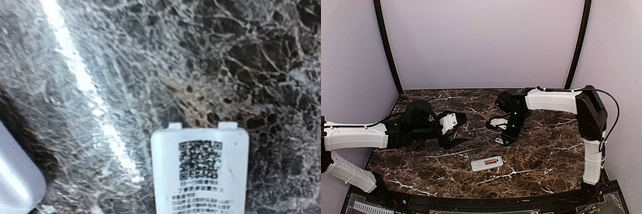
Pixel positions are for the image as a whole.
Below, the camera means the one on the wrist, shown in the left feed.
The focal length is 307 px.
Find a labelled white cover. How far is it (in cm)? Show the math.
Location: (199, 204)
Endpoints: (156, 210), (244, 208)
Span in the image = sqrt((244 - 156)**2 + (210 - 208)**2) = 88 px
True span ~ 2.4 cm
Distance = focal length * true span / span in the image = 307 * 2.4 / 88 = 8.4 cm
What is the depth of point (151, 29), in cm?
9.2
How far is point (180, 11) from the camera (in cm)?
8.9
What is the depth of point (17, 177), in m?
0.10
